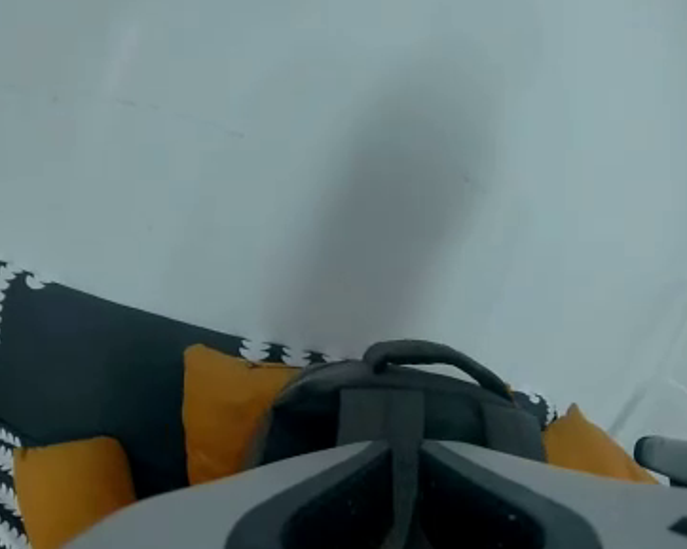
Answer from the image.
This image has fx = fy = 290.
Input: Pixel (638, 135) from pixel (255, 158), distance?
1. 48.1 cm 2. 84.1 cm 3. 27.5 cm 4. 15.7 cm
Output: 2
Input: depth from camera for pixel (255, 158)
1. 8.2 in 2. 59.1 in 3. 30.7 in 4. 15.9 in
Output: 4
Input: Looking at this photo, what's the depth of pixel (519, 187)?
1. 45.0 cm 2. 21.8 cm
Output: 1
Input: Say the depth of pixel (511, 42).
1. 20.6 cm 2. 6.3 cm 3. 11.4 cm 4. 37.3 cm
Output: 4
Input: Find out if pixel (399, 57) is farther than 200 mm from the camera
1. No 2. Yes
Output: 2
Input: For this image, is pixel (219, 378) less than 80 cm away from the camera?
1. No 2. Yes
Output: 2
